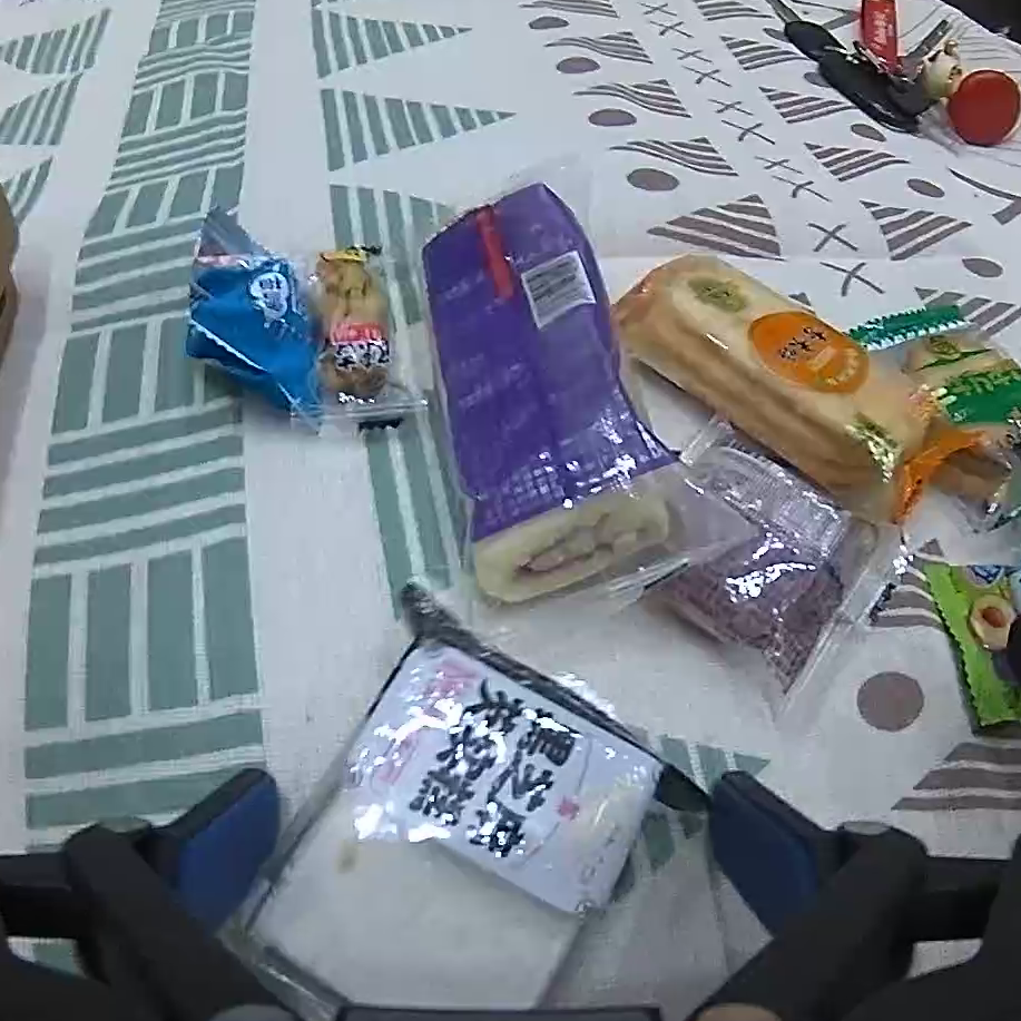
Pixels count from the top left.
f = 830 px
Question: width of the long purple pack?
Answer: 4.1 cm

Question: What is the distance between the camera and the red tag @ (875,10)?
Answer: 34.4 cm

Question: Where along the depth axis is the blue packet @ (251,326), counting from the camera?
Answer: 19.0 cm

